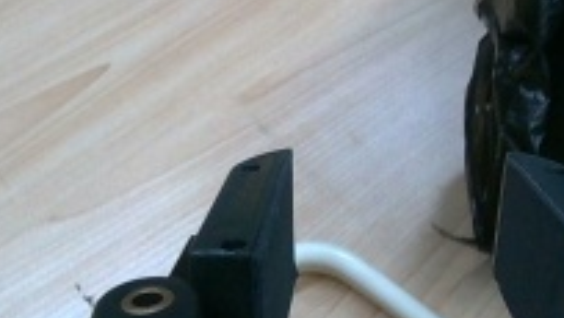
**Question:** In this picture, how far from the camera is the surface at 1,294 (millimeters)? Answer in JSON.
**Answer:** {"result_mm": 230}

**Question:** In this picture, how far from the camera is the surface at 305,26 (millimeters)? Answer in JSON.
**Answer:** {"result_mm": 283}

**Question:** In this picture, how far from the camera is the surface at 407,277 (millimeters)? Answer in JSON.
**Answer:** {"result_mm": 222}

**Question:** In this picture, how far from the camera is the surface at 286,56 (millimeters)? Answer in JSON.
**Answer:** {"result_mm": 276}

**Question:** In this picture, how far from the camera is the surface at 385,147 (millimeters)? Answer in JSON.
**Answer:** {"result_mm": 249}

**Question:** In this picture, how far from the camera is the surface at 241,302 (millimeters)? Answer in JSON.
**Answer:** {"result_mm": 77}

